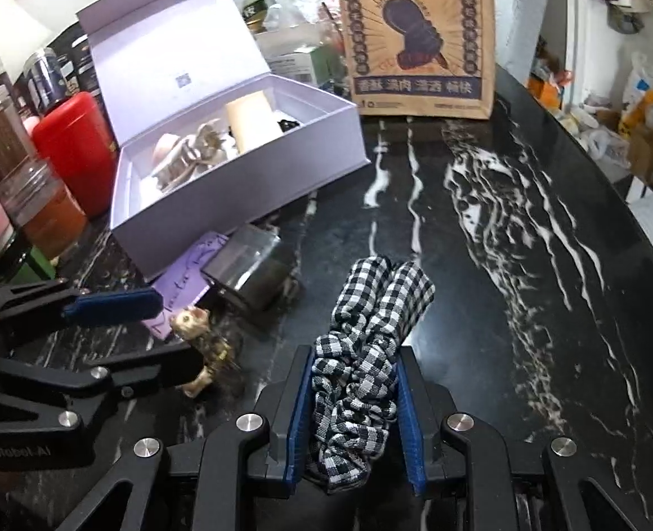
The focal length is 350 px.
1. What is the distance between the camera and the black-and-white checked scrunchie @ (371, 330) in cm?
The picture puts the black-and-white checked scrunchie @ (371, 330) at a depth of 11.3 centimetres.
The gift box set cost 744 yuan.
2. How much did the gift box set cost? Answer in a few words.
744 yuan
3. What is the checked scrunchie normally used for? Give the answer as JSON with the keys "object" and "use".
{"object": "checked scrunchie", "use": "tying back hair"}
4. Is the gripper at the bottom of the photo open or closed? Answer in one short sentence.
The gripper is open, with its two fingers apart.
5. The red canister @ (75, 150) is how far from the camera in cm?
The distance between the lens and the red canister @ (75, 150) is 32.3 centimetres.
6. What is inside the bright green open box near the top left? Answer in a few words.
The open box is pale lilac, not green; it holds small items.
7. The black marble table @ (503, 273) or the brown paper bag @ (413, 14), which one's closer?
Of the black marble table @ (503, 273) and the brown paper bag @ (413, 14), the one nearer the lens is the black marble table.
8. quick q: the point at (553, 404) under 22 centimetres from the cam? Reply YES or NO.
YES
